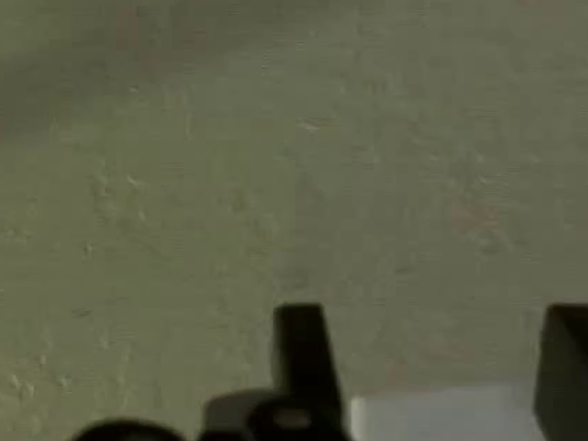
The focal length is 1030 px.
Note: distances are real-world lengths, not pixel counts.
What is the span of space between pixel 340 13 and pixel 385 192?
9.5 cm

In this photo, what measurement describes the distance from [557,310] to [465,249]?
11.4 cm

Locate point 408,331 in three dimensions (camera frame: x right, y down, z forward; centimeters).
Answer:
(2.9, 2.9, 26.4)

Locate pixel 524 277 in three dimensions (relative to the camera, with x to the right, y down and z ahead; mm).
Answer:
(59, 15, 267)

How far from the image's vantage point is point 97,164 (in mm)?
346

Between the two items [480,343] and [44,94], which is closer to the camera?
[480,343]

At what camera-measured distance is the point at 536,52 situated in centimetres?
32.7

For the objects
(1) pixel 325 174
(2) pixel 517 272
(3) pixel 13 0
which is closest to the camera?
(2) pixel 517 272

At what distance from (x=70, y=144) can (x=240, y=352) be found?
0.12 metres

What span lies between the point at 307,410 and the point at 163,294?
174 mm

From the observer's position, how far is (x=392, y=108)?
0.33m

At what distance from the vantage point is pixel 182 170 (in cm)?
33.3

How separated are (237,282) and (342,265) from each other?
31 mm

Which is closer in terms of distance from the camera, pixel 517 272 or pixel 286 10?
pixel 517 272

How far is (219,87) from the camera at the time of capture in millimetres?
358

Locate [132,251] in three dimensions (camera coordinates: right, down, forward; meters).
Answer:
(-0.049, 0.010, 0.311)

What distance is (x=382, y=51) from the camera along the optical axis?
349mm

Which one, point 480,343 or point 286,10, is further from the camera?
point 286,10

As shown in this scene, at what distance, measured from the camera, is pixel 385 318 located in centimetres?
26.9

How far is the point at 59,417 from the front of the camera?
10.73 inches

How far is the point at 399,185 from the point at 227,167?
2.29 inches

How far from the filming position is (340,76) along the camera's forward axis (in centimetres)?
34.5

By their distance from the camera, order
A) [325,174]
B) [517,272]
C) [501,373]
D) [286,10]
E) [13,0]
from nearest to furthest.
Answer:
[501,373] → [517,272] → [325,174] → [286,10] → [13,0]
